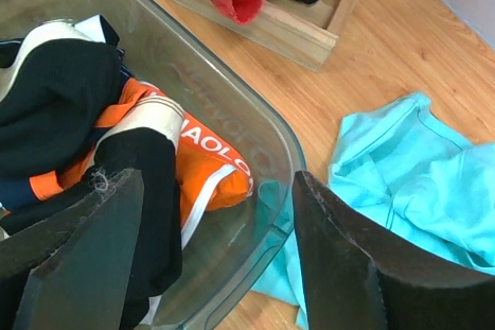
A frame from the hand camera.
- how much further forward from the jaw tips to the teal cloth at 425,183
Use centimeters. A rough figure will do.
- 15 centimeters
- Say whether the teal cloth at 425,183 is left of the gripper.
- no
